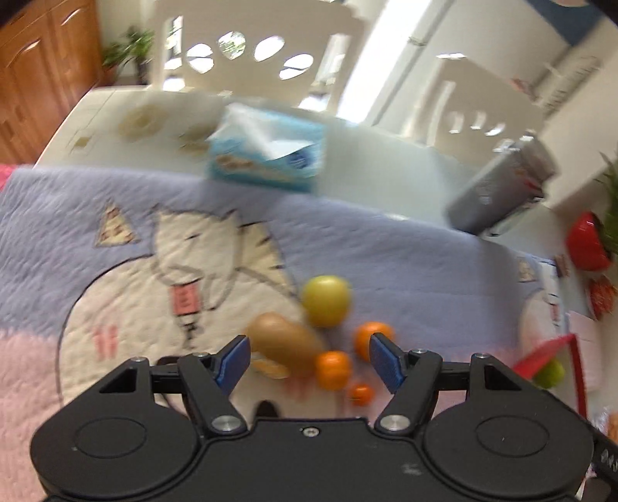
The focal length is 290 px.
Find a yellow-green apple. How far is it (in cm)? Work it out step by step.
Pixel: (326, 300)
Opposite edges: (326, 275), (326, 329)
Span in the image = 329 − 275 = 54 px
Physical span ≈ 4.9 cm
Distance = focal length × physical span / span in the image = 290 × 4.9 / 54 = 26.3 cm
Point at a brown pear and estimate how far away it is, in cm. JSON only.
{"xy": [286, 344], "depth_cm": 21.8}
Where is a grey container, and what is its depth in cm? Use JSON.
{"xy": [502, 185], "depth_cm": 30.5}
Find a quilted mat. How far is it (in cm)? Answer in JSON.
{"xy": [348, 247], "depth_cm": 31.1}
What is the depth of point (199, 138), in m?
0.35
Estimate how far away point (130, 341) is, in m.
0.22
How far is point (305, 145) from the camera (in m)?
0.32
